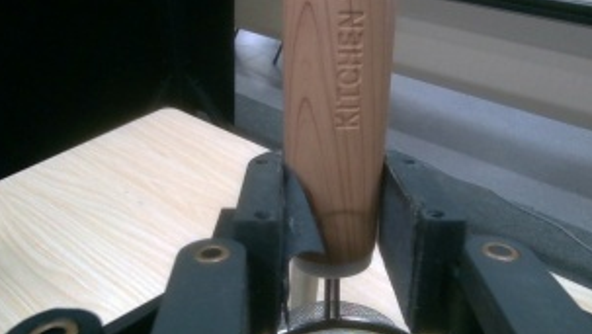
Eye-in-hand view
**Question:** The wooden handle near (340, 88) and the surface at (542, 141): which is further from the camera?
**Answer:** the surface at (542, 141)

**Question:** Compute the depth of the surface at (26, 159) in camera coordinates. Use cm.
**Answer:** ~122.2cm

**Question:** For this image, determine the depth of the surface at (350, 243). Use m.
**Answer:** ~0.097m

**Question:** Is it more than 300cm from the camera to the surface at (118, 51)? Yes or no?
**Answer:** no

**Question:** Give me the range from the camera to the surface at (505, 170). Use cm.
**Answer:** ~181.6cm

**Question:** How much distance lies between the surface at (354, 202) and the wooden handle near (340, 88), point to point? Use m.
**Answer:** ~0.025m

